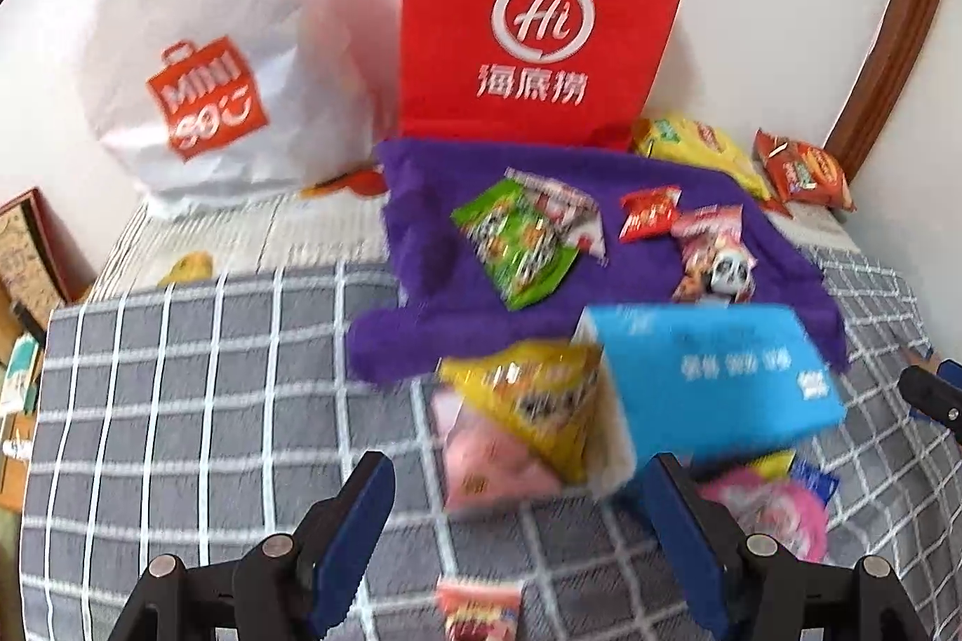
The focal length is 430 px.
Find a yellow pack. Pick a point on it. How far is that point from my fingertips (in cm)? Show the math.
Where the fingertips would meet: at (517, 460), depth ≈ 13.1 cm
Yellow pack: at (532, 400), depth ≈ 18.0 cm
Forward = object depth − fingertip depth = 18.0 − 13.1 = 4.9 cm
Right of the fingertips ≈ 0.6 cm
Down from the fingertips ≈ -1.3 cm
Straight-line distance = √(forward² + right² + down²) = √(4.9² + 0.6² + (-1.3)²) = 5.1 cm
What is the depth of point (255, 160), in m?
0.28
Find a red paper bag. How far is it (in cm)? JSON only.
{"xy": [541, 8], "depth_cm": 26.5}
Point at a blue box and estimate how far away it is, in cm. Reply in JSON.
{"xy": [710, 378], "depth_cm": 19.5}
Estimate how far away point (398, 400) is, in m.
0.23
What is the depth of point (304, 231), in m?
0.29
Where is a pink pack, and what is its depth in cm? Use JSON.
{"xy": [483, 463], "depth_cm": 19.3}
